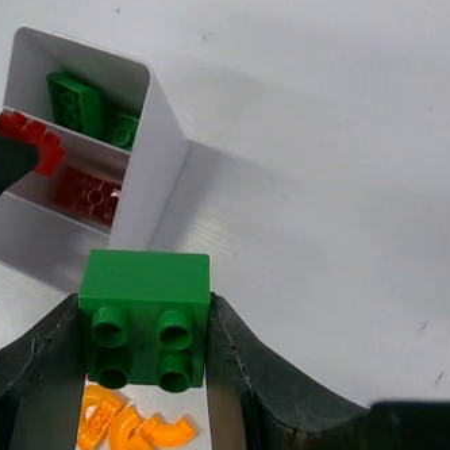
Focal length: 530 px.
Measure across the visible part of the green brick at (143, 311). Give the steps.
Real size ~ 3.5 cm
Endpoints: (140, 383), (147, 251)
Size in the image = sqrt((147 - 140)**2 + (383 - 251)**2) = 132 px
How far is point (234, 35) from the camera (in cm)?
42.8
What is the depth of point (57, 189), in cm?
39.2
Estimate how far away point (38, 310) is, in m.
0.439
